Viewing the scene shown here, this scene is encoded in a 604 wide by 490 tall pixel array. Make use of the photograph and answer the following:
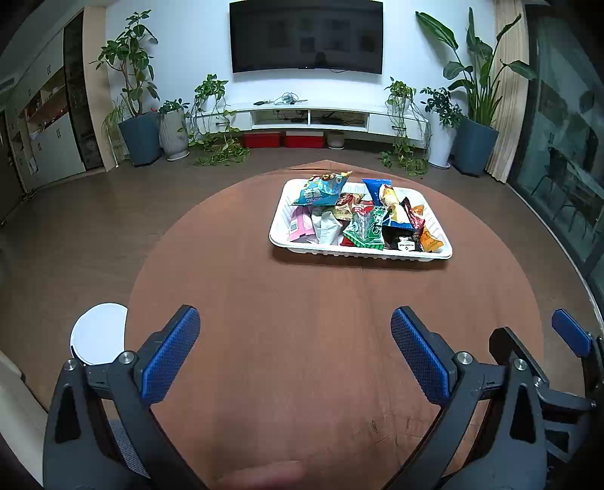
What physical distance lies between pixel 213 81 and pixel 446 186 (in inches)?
85.77

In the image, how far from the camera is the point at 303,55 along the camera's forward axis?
61.10 inches

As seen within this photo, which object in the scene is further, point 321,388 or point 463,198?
point 463,198

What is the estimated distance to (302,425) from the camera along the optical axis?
6.34 inches

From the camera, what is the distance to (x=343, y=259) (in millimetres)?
320

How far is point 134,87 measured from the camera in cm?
158.5

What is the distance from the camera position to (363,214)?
36.8 cm

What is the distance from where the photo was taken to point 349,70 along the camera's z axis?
1595 mm

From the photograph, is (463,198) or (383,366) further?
(463,198)

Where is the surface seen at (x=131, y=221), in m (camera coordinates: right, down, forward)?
(-1.125, -0.142, 1.303)

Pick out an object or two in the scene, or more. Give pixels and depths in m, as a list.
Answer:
- light blue crumpled bag (321, 189): 0.392 m
- brown cloth (302, 320): 0.247 m
- white ribbed plastic tray (361, 253): 0.312 m
- pink flat packet (300, 224): 0.357 m

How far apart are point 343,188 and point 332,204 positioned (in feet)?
0.154

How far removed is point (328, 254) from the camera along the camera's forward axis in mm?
326

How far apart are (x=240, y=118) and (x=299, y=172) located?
1.664 metres

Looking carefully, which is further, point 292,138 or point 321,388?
point 292,138

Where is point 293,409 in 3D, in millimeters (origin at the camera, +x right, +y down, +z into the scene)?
(-2, 153, 173)

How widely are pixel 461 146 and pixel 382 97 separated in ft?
2.795

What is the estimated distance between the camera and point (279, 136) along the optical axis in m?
1.968
